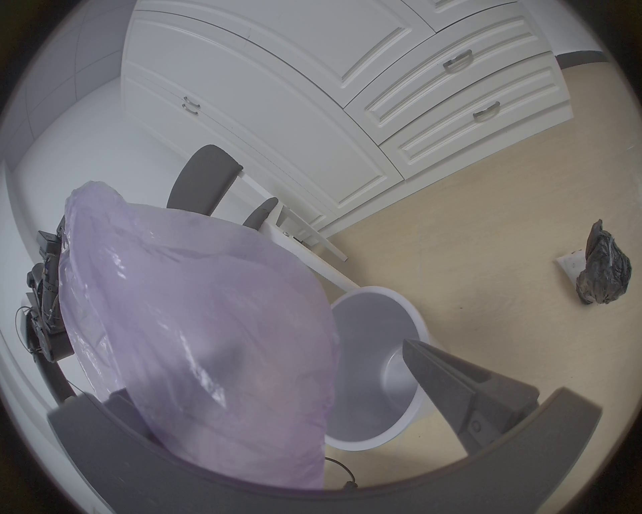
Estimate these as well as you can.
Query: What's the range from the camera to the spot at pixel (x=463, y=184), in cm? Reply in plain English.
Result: Seen from the camera, the spot at pixel (x=463, y=184) lies at a depth of 47.7 cm.
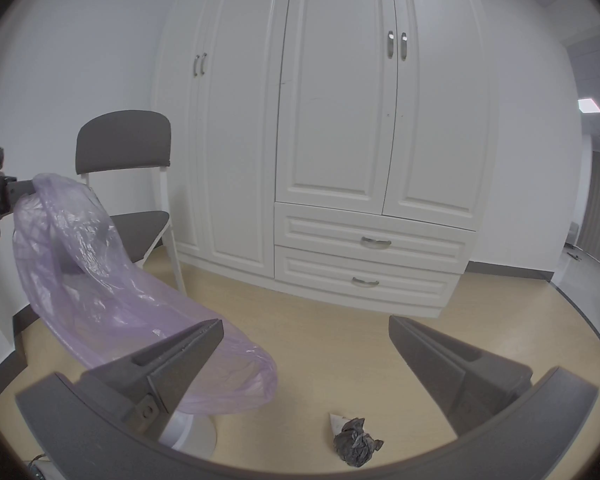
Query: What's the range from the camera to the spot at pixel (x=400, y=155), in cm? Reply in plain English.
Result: Seen from the camera, the spot at pixel (x=400, y=155) lies at a depth of 51.1 cm.
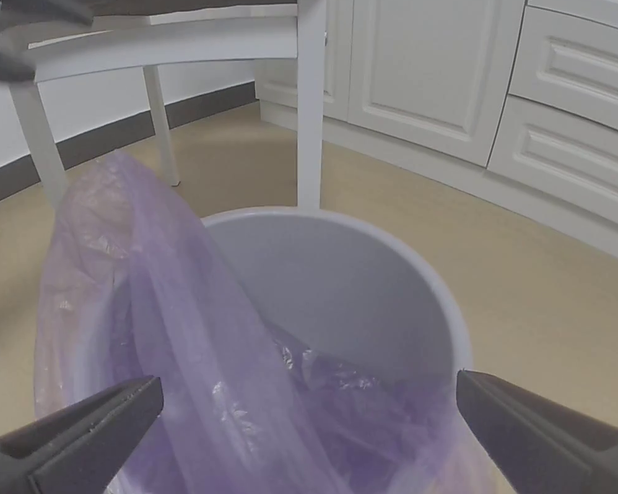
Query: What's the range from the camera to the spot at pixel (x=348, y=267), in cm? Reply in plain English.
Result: Seen from the camera, the spot at pixel (x=348, y=267) lies at a depth of 26.1 cm.
